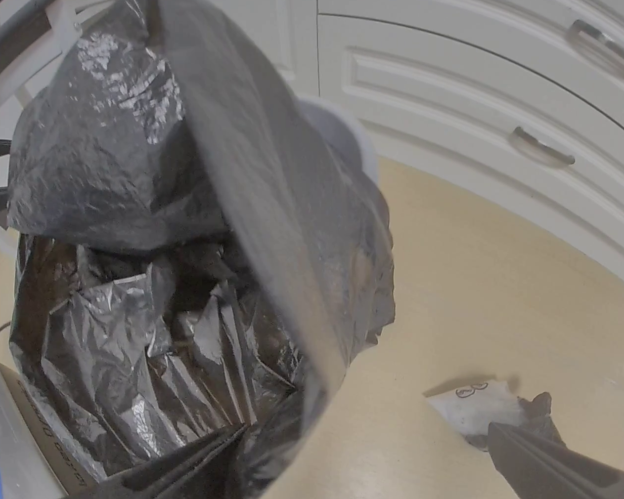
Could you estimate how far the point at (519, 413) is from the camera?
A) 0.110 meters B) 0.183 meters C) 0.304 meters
B
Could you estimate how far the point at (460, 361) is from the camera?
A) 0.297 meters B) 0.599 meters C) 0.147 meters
A
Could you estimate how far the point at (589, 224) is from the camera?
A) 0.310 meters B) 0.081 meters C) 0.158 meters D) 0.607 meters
A
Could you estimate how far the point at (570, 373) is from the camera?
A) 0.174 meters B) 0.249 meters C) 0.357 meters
B
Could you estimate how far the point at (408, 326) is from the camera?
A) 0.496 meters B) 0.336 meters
B
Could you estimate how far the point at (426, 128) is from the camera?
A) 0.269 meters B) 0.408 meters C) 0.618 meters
B
